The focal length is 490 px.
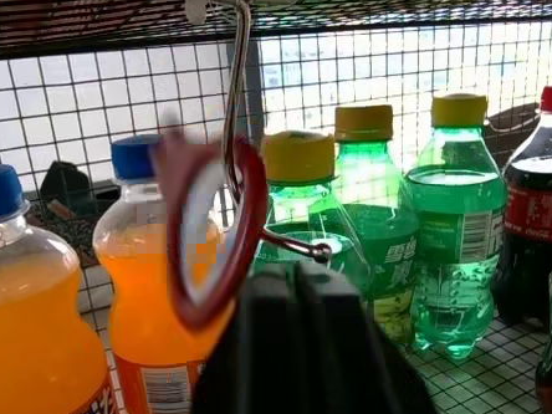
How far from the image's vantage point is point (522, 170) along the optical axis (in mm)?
328

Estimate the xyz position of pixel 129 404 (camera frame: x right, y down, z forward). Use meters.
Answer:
(-0.070, 0.095, 0.227)

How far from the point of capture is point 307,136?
214 millimetres

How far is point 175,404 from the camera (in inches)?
8.62

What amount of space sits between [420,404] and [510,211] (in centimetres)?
30.5

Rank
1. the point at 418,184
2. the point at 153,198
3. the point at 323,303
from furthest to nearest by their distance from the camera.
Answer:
the point at 418,184 > the point at 153,198 > the point at 323,303

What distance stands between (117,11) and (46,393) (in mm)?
141

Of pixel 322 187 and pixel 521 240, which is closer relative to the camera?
pixel 322 187

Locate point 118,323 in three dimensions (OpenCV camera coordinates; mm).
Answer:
(-72, 53, 219)

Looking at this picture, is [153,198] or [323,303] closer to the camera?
[323,303]

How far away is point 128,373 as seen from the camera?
21.9 centimetres

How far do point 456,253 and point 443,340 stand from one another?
0.062 meters

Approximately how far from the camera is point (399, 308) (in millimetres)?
274

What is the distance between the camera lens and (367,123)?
264mm

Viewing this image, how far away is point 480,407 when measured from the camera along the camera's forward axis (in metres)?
0.271

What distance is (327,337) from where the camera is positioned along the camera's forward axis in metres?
0.067

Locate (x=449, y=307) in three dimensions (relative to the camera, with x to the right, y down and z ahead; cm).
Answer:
(10.6, 6.2, 30.5)

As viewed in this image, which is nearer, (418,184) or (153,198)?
(153,198)

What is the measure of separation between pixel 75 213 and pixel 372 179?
25.1 centimetres

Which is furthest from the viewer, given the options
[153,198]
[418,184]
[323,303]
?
[418,184]

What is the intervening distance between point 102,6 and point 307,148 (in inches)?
3.81

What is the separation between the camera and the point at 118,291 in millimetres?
219

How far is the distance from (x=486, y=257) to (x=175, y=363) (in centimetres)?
18.9
